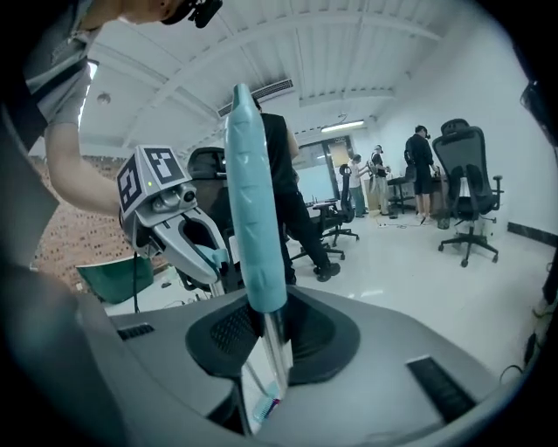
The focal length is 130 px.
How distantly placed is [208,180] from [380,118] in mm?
4697

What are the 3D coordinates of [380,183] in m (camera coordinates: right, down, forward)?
(2.428, -0.941, 2.654)

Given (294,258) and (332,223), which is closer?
(332,223)

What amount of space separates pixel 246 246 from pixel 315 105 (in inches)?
136.21

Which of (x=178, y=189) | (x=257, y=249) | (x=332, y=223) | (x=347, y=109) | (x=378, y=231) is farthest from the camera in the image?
(x=347, y=109)

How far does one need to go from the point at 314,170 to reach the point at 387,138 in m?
2.398

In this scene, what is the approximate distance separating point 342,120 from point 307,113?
130.5 cm

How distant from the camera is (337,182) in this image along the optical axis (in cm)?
397.4

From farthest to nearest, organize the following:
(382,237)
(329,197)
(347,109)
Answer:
(329,197) > (347,109) > (382,237)

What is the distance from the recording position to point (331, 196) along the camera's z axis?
415.3 centimetres

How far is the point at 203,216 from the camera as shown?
0.651 ft

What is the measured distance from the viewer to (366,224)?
7.854 ft

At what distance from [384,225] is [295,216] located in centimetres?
214.8

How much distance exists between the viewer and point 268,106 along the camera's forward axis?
189.6 cm

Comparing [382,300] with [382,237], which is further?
[382,237]

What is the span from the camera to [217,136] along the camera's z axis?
266.6 centimetres

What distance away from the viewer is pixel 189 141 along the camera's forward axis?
100.16 inches

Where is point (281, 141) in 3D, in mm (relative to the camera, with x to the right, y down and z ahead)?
(20, -541, 791)

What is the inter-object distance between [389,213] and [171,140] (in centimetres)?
544.9

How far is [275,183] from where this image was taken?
0.857 m

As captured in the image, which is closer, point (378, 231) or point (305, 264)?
point (305, 264)

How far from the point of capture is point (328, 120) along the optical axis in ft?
10.016

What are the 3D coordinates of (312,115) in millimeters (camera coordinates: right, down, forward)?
(876, -2787, 2800)
